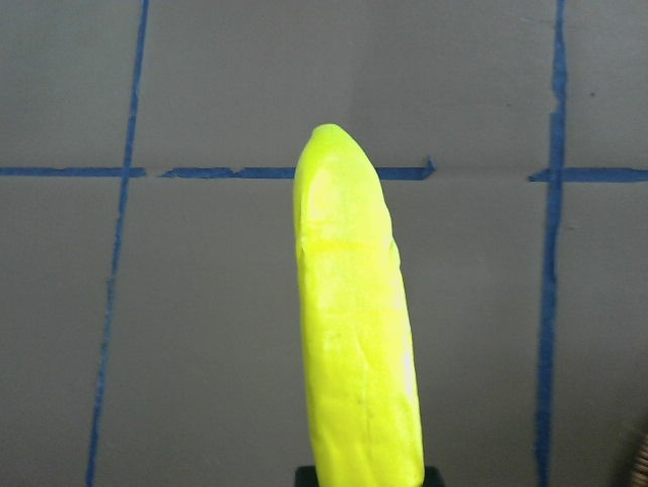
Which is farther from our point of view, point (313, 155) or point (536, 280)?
point (536, 280)

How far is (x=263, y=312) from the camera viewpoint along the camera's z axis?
16.09 inches

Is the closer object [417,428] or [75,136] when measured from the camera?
[417,428]

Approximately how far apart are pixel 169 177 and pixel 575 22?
1.209 ft

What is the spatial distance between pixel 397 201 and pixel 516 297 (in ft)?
0.375

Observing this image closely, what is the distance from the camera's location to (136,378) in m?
0.451

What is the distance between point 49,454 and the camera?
0.483 metres

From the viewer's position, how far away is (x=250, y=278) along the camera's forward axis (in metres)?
0.417

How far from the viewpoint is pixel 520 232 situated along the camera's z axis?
13.33 inches

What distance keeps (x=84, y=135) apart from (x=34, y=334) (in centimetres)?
22.2

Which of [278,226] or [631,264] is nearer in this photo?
[631,264]

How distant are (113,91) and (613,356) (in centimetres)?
51.6

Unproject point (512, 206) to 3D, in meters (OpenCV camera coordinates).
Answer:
(0.138, -0.027, 0.342)

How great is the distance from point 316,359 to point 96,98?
0.487 metres

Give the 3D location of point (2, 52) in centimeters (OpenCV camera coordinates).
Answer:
(-39.8, -23.7, 57.7)

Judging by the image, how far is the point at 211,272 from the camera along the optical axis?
0.433 m

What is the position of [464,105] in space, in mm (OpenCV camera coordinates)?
(109, -107, 362)

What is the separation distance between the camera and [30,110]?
1.790 ft

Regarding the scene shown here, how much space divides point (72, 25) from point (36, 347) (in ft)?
1.192

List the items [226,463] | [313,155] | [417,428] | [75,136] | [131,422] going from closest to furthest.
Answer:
[417,428] → [313,155] → [226,463] → [131,422] → [75,136]

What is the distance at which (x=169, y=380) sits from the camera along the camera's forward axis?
437 millimetres

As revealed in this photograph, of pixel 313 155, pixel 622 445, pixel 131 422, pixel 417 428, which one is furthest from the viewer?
pixel 131 422

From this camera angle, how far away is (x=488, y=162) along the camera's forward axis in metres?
0.352
